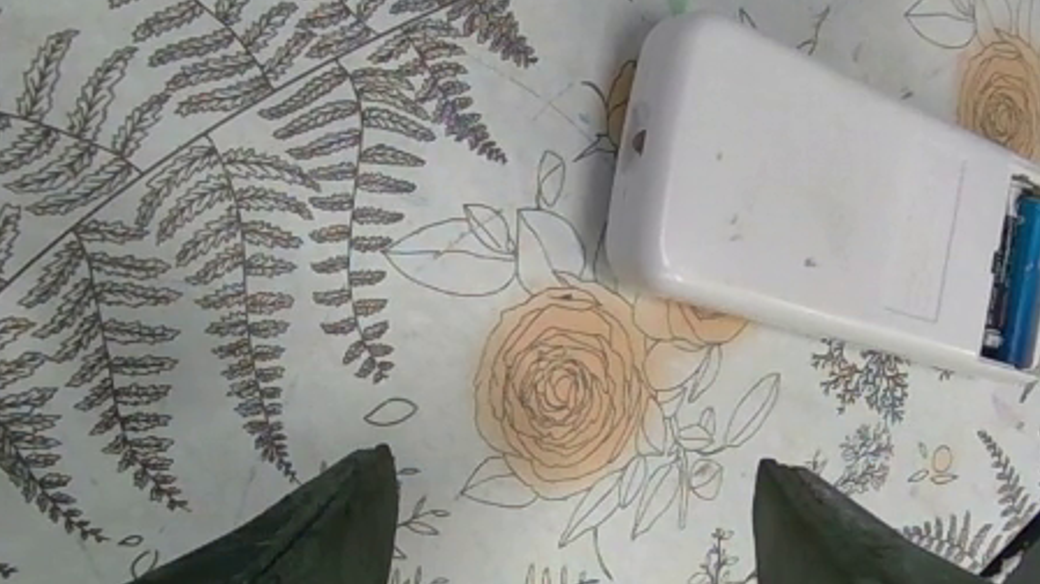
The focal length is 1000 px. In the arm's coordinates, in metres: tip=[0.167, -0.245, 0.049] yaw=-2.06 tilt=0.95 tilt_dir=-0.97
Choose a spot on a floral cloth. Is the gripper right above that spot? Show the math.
Floral cloth: at (119, 114)
Going straight down, the gripper lands at: (458, 451)
Gap right in the picture ≈ -0.056 m
Gap up in the picture ≈ 0.055 m
Picture right, in the arm's axes = (cos(yaw), sin(yaw)) = (cos(-2.06), sin(-2.06)) = (-0.470, -0.883)
Picture up, in the arm's axes = (-sin(yaw), cos(yaw)) = (0.883, -0.470)
Move = gap right * picture right + gap up * picture up = -0.056 * (-0.470, -0.883) + 0.055 * (0.883, -0.470) = (0.075, 0.024) m
New position = tip + move = (0.167, -0.245) + (0.075, 0.024) = (0.242, -0.221) m
Distance to move = sqrt(0.075^2 + 0.024^2) = 0.079 m
Lined up (within 0.02 m)? 0.079 >= 0.02, so no
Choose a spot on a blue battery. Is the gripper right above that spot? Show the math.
Blue battery: at (1031, 207)
Going straight down, the gripper lands at: (458, 451)
Gap right in the picture ≈ 0.151 m
Gap up in the picture ≈ 0.051 m
Picture right, in the arm's axes = (cos(yaw), sin(yaw)) = (cos(-2.06), sin(-2.06)) = (-0.470, -0.883)
Picture up, in the arm's axes = (-sin(yaw), cos(yaw)) = (0.883, -0.470)
Move = gap right * picture right + gap up * picture up = 0.151 * (-0.470, -0.883) + 0.051 * (0.883, -0.470) = (-0.026, -0.157) m
New position = tip + move = (0.167, -0.245) + (-0.026, -0.157) = (0.141, -0.402) m
Distance to move = sqrt((-0.026)^2 + (-0.157)^2) = 0.159 m
Lined up (within 0.02 m)? 0.159 >= 0.02, so no
